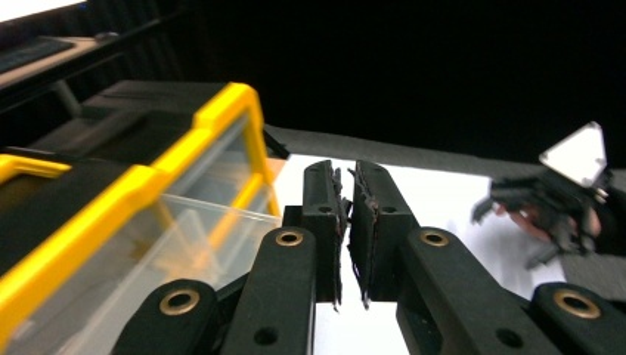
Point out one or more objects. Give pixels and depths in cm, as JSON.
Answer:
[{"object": "protruding drawer", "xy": [200, 234], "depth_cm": 22.2}]

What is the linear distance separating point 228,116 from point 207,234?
0.100 meters

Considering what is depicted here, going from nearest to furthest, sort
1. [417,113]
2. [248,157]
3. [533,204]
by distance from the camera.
[248,157], [533,204], [417,113]

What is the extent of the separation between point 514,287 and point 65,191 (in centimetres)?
52.1

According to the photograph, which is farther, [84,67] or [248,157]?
[84,67]

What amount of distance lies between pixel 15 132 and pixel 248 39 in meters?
1.074

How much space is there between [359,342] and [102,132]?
371 millimetres

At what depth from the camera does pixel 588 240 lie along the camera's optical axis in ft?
1.220

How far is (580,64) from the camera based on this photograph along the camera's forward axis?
116.3cm

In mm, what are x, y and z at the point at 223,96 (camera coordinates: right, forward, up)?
(-78, 278, 70)

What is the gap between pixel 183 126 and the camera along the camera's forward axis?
25.5 centimetres

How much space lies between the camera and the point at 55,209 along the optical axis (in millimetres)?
184

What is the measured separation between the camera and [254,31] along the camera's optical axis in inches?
59.33

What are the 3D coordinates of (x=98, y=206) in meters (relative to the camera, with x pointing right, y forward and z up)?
(-0.123, 0.182, -0.016)

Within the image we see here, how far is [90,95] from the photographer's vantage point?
1537 mm

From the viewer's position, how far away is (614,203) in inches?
17.19

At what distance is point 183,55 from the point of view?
141.1 cm

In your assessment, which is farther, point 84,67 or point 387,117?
point 387,117
